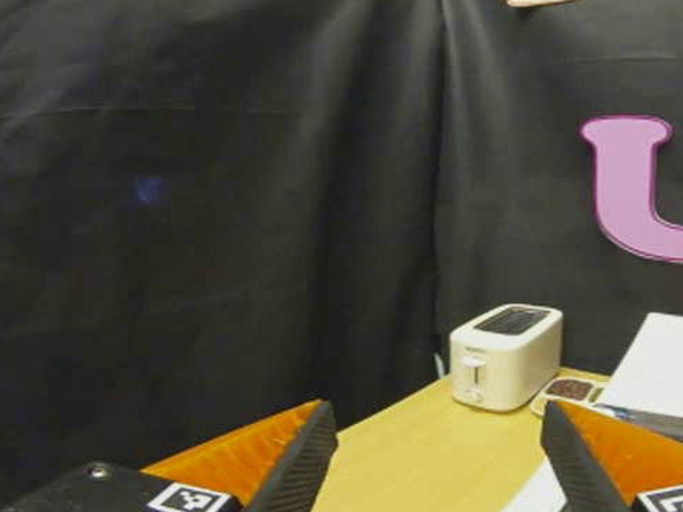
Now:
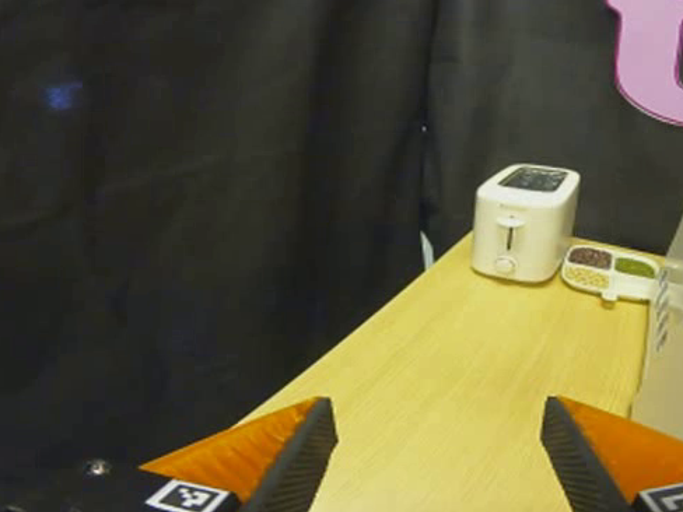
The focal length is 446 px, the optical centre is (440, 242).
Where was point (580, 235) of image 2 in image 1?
[567, 365]
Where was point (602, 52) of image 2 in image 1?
[583, 188]
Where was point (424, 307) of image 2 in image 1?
[394, 428]
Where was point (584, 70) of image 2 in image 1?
[569, 207]
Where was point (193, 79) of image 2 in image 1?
[214, 229]
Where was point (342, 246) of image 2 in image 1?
[351, 370]
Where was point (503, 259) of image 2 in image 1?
[471, 391]
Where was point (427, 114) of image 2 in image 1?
[434, 253]
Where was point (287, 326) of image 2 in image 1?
hidden
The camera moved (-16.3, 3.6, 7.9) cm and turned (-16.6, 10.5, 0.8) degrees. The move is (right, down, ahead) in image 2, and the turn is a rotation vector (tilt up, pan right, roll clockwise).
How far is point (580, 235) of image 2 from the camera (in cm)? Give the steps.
Match in image 1: (567, 365)
Lens distortion: too large to triangulate
Estimated depth ≈ 81.7 cm
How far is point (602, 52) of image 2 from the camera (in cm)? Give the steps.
Match in image 1: (583, 188)
Lens distortion: too large to triangulate
Estimated depth ≈ 66.5 cm
